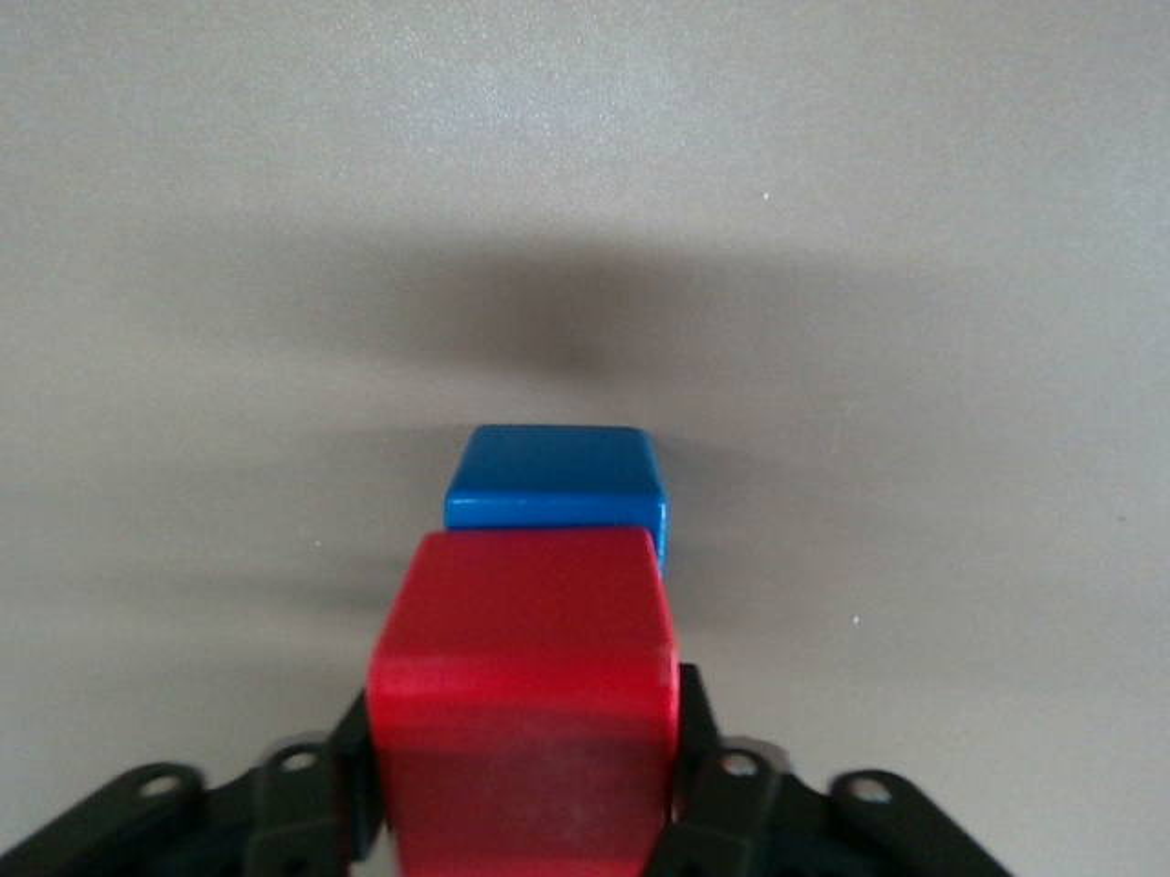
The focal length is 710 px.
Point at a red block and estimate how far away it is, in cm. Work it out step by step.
Pixel: (521, 693)
Edges: (368, 702), (677, 702)
Apparent size = 677 - 368 = 309 px
Real size ≈ 5.1 cm
Depth = focal length * real size / apparent size = 710 * 5.1 / 309 = 11.7 cm
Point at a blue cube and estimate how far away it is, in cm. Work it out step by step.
Pixel: (521, 475)
Edges: (458, 464), (666, 500)
Apparent size = sqrt((666 - 458)^2 + (500 - 464)^2) = 211 px
Real size ≈ 5.1 cm
Depth = focal length * real size / apparent size = 710 * 5.1 / 211 = 17.2 cm
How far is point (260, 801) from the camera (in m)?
0.105
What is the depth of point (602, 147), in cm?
17.5
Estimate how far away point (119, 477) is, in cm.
20.1
